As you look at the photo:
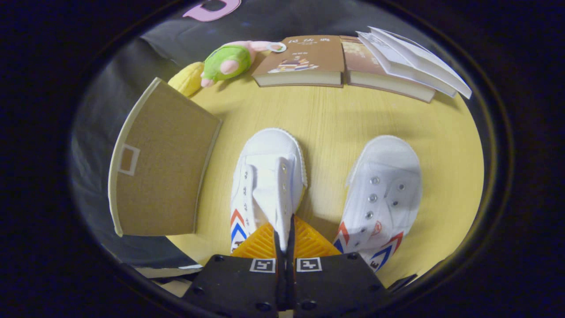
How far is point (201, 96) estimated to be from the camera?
0.340 meters

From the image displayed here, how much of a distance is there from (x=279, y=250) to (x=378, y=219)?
97mm

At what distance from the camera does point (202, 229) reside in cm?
22.3

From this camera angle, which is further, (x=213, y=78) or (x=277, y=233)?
(x=213, y=78)

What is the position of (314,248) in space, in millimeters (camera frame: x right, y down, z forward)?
(21, 70, 87)

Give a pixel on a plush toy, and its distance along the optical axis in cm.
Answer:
[227,62], 21.0 cm

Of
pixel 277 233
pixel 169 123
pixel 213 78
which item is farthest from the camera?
pixel 213 78

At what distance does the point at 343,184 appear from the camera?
175 mm

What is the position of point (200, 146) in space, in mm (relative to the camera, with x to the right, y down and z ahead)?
(-155, -38, 228)

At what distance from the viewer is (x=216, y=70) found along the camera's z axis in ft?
0.771

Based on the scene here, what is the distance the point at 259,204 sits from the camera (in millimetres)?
125

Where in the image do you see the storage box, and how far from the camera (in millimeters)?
(161, 163), 154 millimeters

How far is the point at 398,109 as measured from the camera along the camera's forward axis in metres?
0.161

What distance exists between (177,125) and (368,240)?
0.299 meters

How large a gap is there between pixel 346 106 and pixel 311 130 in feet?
0.235

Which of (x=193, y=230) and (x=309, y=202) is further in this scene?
(x=193, y=230)

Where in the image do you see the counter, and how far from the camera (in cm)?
(327, 115), 20.0 cm

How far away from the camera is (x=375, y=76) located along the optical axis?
0.156 metres

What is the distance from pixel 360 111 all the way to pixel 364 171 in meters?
0.122

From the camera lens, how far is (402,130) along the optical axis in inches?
6.11
